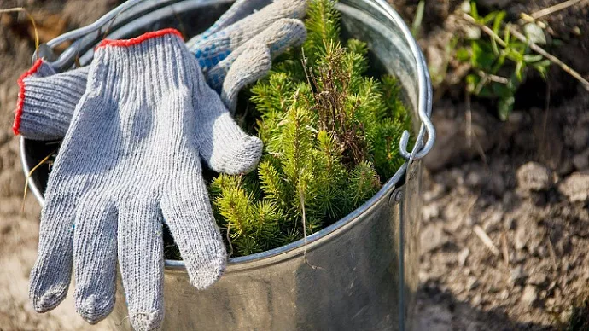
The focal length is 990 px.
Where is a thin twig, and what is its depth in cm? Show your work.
Pixel: (304, 222)
Endpoints: (299, 172), (308, 265)
Span in the image = sqrt((308 - 299)^2 + (265 - 172)^2) = 93 px
Physical span: about 6.9 cm
Distance from the camera = focal length * physical span / span in the image = 990 * 6.9 / 93 = 73.5 cm
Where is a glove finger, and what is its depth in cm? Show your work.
Pixel: (96, 257)
Endpoints: (92, 323), (96, 195)
Span in the image = sqrt((96 - 92)^2 + (323 - 195)^2) = 128 px
Physical span: about 9.4 cm
Distance from the camera = focal length * physical span / span in the image = 990 * 9.4 / 128 = 72.7 cm
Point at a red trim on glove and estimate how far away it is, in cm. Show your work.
Pixel: (139, 38)
Endpoints: (96, 46), (178, 31)
Span in the image = sqrt((178 - 96)^2 + (46 - 31)^2) = 83 px
Physical span: about 6.9 cm
Distance from the camera = focal length * physical span / span in the image = 990 * 6.9 / 83 = 82.3 cm
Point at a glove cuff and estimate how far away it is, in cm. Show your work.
Pixel: (47, 101)
Endpoints: (26, 136), (67, 72)
Span in the image = sqrt((67 - 26)^2 + (136 - 72)^2) = 76 px
Physical span: about 6.1 cm
Distance from the camera = focal length * physical span / span in the image = 990 * 6.1 / 76 = 79.5 cm
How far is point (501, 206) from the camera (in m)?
1.030
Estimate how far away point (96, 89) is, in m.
0.808
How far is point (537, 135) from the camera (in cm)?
103.3
